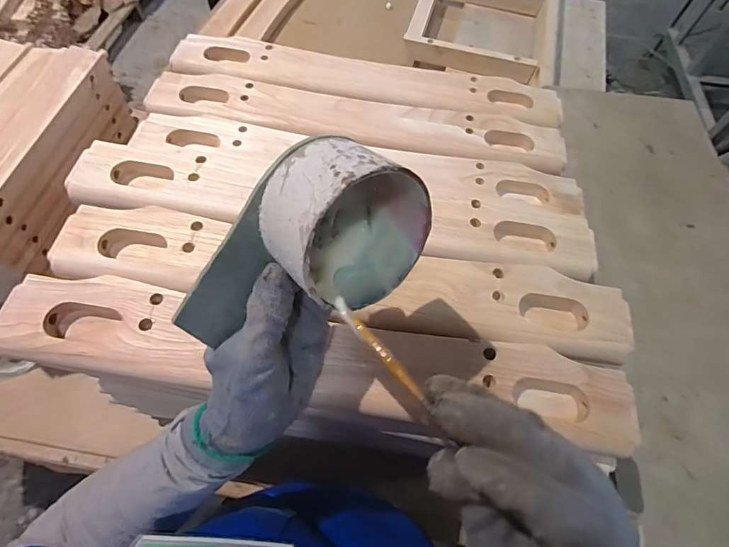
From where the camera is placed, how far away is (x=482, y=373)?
31.9 cm

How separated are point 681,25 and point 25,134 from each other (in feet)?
9.181

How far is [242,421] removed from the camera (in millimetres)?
243

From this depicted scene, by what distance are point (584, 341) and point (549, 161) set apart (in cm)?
23.1

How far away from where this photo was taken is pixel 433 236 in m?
0.380

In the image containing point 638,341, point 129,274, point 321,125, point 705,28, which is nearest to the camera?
point 129,274

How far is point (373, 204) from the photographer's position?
259 millimetres

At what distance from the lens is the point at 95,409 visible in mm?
562

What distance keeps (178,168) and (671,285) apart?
620 mm

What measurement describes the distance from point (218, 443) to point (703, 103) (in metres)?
2.580

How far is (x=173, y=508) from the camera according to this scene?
285 mm

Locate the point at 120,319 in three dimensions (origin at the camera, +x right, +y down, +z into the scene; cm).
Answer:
(-19.4, 3.7, 32.6)

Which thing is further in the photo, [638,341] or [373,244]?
[638,341]

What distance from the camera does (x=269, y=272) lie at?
225 mm

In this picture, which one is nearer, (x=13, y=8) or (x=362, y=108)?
(x=362, y=108)

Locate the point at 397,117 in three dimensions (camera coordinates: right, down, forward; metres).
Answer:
(0.039, -0.185, 0.488)

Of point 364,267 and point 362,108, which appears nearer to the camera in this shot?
point 364,267

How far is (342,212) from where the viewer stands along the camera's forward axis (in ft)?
0.819

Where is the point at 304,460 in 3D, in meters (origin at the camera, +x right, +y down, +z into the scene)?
(-0.076, 0.240, 0.527)

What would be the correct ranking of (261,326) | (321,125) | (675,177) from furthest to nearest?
1. (675,177)
2. (321,125)
3. (261,326)

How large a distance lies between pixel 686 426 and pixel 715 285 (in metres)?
0.223

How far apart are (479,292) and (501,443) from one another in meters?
0.210

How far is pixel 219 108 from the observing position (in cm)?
48.6
